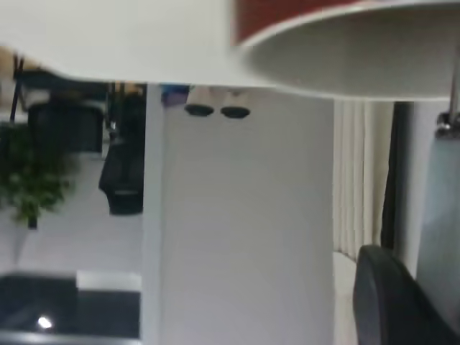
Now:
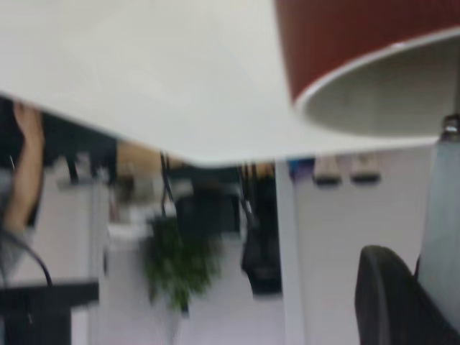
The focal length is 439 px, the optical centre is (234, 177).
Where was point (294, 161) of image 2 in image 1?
[167, 86]
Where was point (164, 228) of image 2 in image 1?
[12, 139]
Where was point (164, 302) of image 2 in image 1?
[10, 214]
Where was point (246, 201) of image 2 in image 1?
[111, 119]
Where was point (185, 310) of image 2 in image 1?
[33, 224]
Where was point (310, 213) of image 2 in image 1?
[178, 139]
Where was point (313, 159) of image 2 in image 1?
[188, 87]
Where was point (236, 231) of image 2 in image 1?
[98, 147]
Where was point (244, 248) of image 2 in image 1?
[103, 165]
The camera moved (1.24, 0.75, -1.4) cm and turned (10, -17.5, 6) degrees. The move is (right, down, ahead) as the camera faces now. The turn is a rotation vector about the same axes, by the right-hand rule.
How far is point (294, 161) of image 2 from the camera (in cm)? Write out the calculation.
In image 1: (167, 86)
Lens distortion: small
With the camera's turn undone = (167, 86) rotated by (-10, 17.5, -6) degrees = (297, 165)
Disparity in y = 165 - 161 = 4 px, too small to triangulate
Estimated depth ≈ 151.2 cm
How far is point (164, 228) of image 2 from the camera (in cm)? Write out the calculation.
In image 1: (12, 139)
Lens distortion: small
With the camera's turn undone = (12, 139) rotated by (-10, 17.5, -6) degrees = (163, 231)
Disparity in y = 231 - 228 = 3 px, too small to triangulate
Estimated depth ≈ 424.5 cm
